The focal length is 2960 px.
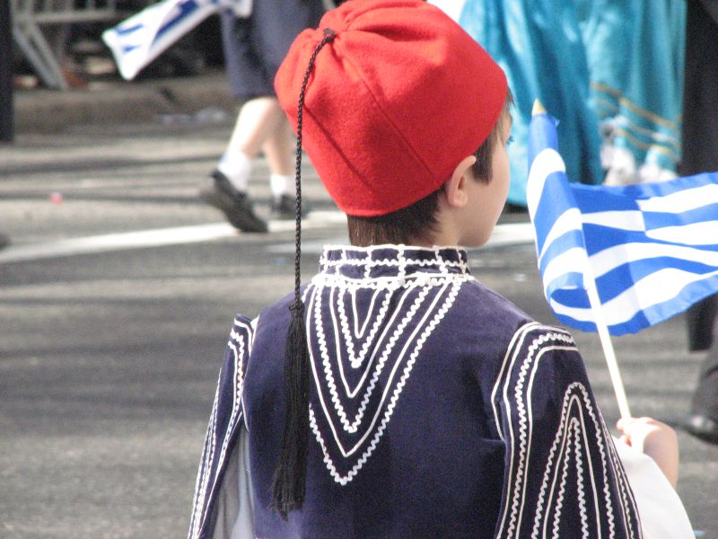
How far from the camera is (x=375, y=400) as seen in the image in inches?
141

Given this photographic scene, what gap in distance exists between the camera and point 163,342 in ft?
32.7

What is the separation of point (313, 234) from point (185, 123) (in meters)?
11.2

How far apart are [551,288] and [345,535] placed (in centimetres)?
71

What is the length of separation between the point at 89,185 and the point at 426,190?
14.0 metres

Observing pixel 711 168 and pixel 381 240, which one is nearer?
pixel 381 240

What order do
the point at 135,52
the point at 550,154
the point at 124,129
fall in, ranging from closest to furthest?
the point at 550,154 → the point at 135,52 → the point at 124,129

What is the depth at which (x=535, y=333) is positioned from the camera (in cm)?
347

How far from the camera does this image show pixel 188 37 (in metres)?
30.6

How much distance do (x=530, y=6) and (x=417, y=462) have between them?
5.23 m

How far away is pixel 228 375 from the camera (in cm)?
388

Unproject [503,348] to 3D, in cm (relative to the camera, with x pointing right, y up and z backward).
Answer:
(17, -9, -347)

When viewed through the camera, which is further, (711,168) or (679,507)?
(711,168)

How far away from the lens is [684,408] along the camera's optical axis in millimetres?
8297

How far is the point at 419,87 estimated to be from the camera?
352cm

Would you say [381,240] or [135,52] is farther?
[135,52]

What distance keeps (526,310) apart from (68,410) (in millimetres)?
2477

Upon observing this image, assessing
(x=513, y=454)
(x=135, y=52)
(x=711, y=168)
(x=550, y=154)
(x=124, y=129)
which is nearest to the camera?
(x=513, y=454)

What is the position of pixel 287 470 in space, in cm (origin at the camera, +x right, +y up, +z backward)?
(-9, -24, -357)

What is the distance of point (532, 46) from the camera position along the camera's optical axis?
8.49 meters

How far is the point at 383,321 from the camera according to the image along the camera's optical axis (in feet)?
11.9

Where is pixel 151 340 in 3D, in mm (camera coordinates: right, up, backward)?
(-706, -240, -10062)

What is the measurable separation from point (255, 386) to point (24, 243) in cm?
999
